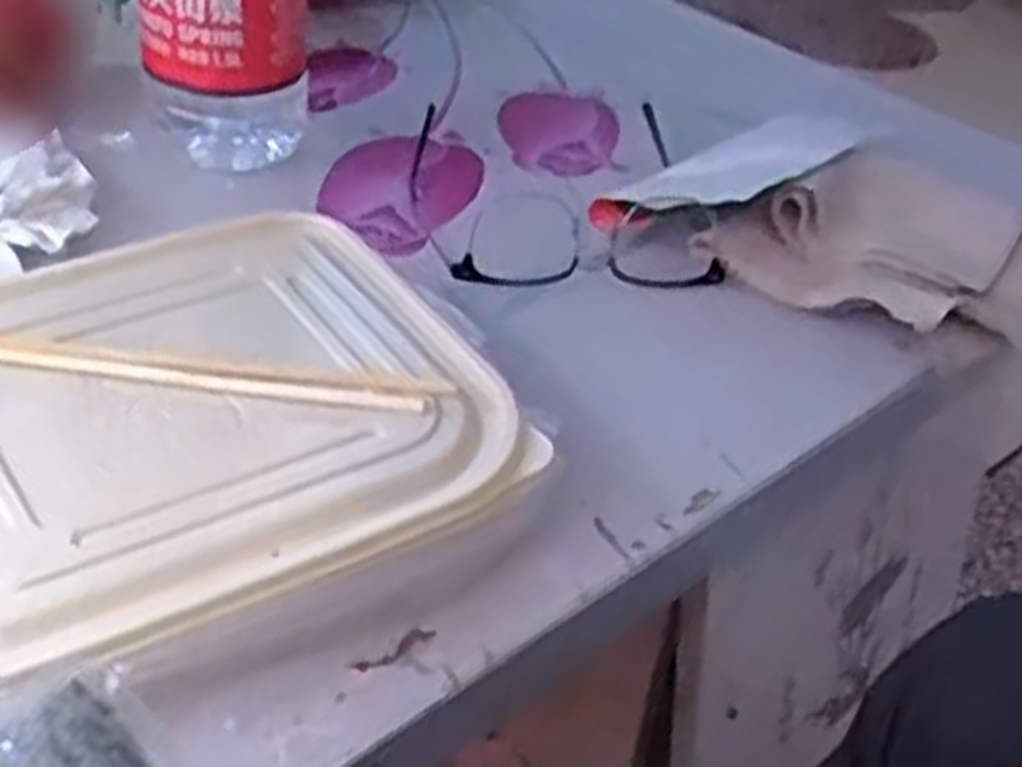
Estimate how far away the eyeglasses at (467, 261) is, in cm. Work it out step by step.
Edges: (440, 259), (717, 261)
True size ~ 14.3 cm
Size in the image = sqrt((717 - 440)**2 + (261 - 259)**2) = 277 px
Focal length ~ 1290 px
Depth = focal length * true size / size in the image = 1290 * 14.3 / 277 = 66.6 cm
